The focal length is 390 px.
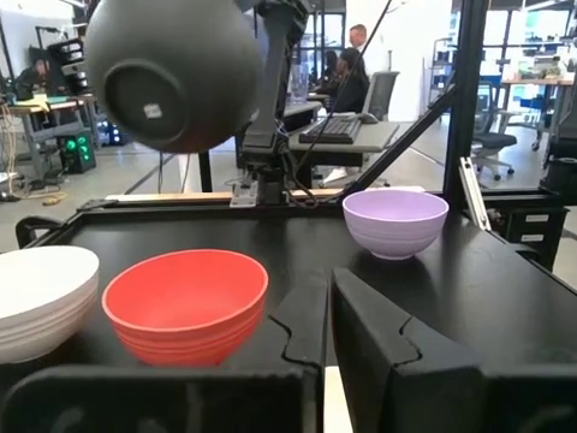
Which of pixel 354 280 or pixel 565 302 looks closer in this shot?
pixel 354 280

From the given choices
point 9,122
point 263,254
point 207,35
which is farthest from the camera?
point 9,122

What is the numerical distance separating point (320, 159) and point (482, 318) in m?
0.803

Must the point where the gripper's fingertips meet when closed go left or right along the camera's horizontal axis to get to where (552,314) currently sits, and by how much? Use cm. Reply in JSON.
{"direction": "right", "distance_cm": 29.0}

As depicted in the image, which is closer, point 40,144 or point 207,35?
point 207,35

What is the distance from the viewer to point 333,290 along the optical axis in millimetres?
94

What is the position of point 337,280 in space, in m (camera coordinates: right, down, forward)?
(0.012, 0.016, 0.096)

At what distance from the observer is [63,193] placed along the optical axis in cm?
405.4

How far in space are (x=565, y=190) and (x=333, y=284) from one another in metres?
0.887

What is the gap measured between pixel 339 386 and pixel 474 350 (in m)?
0.148

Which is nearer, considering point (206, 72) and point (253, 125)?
point (206, 72)

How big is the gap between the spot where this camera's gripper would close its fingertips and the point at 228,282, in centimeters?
33.4

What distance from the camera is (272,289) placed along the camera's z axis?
503mm

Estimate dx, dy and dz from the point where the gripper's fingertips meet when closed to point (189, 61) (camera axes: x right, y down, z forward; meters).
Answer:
(-0.083, -0.132, 0.173)

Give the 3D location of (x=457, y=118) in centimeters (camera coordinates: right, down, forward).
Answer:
(31.7, -18.4, 72.5)

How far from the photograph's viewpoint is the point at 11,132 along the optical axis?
4.138 meters

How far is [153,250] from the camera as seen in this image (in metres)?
0.623

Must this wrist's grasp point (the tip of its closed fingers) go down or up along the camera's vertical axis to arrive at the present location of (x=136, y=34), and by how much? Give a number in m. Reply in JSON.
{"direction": "up", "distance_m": 0.149}

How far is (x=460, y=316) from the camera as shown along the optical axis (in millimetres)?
436

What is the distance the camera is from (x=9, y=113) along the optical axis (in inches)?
159.08

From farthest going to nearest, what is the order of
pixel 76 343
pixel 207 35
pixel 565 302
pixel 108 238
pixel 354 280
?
pixel 108 238
pixel 565 302
pixel 76 343
pixel 207 35
pixel 354 280

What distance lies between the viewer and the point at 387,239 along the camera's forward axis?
52.3 cm

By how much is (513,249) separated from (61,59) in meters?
0.659

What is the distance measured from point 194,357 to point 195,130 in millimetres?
190

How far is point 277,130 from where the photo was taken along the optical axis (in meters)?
0.731

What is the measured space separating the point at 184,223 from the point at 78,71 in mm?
360

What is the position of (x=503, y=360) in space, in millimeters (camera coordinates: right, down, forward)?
(207, 139, 369)
